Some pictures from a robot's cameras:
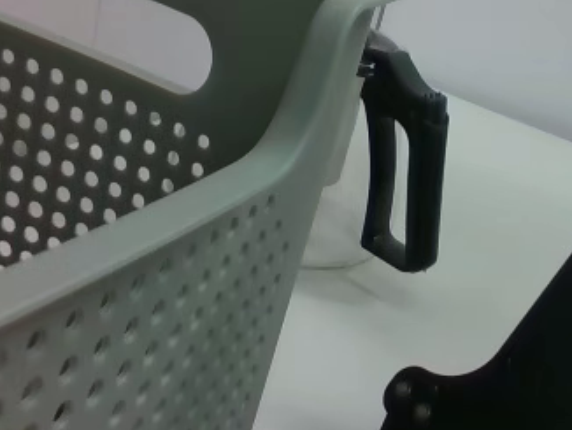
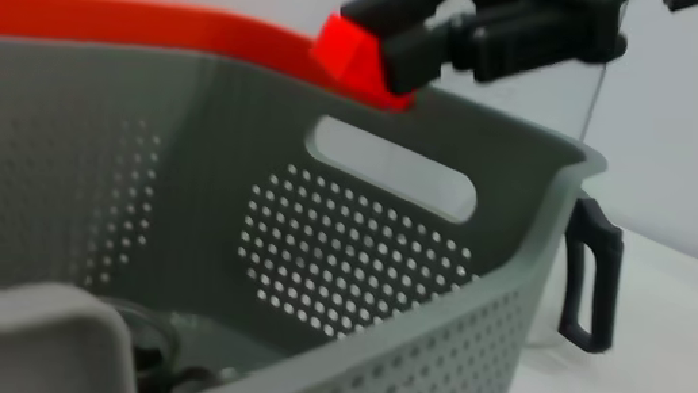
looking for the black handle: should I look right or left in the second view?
right
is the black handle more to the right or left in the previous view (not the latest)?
right
